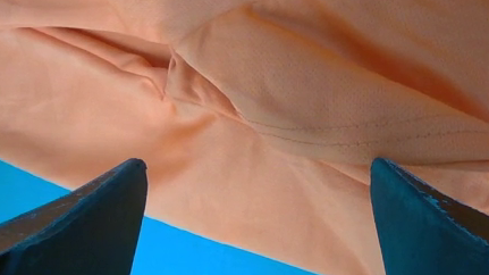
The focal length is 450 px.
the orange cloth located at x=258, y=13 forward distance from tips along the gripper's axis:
0.076 m.
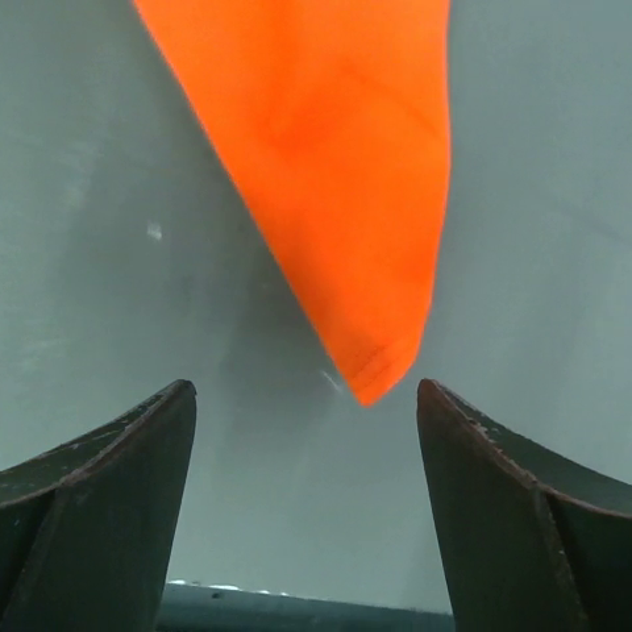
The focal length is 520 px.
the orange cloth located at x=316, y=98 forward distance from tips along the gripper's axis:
0.068 m.
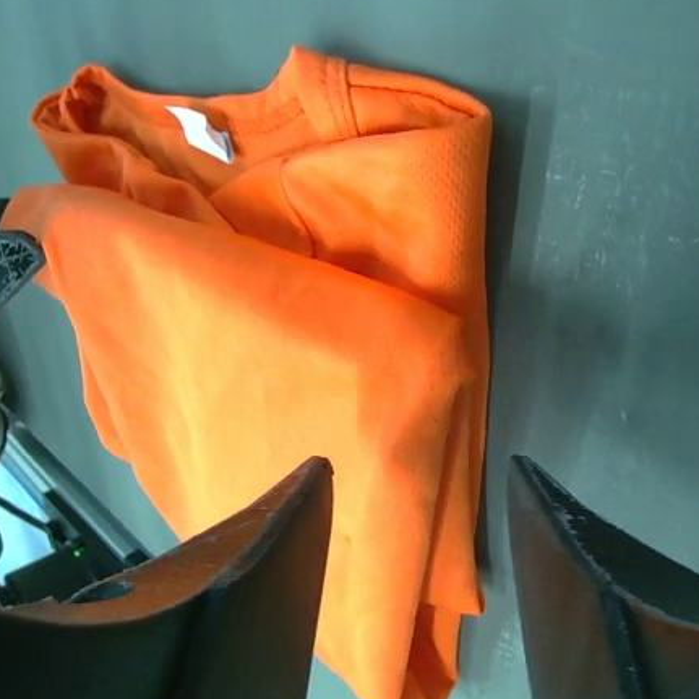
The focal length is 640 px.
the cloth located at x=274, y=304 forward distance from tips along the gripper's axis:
0.050 m.
